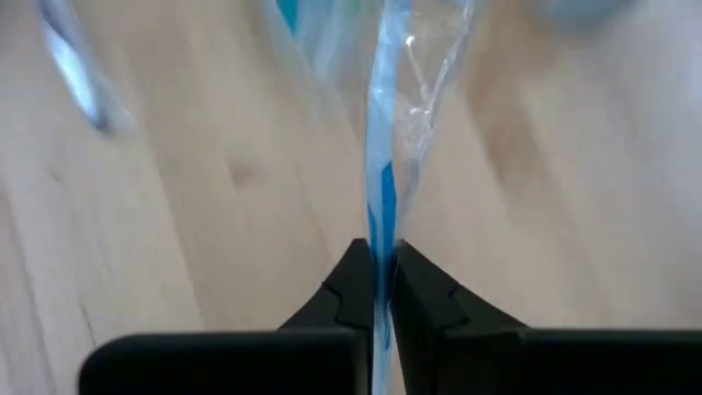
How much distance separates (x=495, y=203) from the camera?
0.27m

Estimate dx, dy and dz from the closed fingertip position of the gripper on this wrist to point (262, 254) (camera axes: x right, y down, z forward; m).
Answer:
(-0.070, 0.022, 0.134)

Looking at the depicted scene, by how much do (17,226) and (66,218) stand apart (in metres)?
0.03

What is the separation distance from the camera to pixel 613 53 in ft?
0.99

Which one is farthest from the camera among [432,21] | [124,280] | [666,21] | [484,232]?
[666,21]

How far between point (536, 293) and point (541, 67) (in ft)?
0.60

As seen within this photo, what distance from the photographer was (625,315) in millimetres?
267

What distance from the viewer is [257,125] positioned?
0.26 metres

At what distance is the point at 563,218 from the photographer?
27.3cm

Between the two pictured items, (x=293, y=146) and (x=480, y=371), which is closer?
(x=480, y=371)

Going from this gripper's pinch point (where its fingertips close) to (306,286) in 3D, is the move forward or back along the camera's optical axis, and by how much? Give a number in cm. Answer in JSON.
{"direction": "forward", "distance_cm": 13.4}

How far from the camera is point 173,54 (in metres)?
0.26

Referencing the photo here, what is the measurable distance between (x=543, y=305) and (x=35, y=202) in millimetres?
359

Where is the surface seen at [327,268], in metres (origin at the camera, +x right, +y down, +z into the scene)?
(-0.015, 0.051, 0.247)

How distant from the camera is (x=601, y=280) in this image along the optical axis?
0.27 metres

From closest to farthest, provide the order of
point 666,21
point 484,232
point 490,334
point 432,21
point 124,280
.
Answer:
point 490,334, point 124,280, point 484,232, point 432,21, point 666,21

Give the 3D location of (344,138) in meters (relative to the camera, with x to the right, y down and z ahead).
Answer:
(-0.003, -0.041, 0.263)

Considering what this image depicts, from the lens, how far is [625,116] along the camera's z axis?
11.57 inches

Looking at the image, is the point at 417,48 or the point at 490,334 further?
the point at 417,48

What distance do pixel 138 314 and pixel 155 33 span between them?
0.651 ft

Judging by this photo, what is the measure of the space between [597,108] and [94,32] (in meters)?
0.39

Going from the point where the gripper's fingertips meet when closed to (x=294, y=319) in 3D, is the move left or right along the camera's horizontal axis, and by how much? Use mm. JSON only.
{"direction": "left", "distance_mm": 20}

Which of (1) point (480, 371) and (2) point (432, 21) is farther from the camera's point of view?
(2) point (432, 21)

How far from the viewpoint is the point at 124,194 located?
239 mm

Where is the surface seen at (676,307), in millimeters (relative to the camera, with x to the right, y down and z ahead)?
(252, 87, 272)

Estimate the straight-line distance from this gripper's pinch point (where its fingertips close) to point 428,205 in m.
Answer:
0.16

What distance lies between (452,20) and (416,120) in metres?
0.09
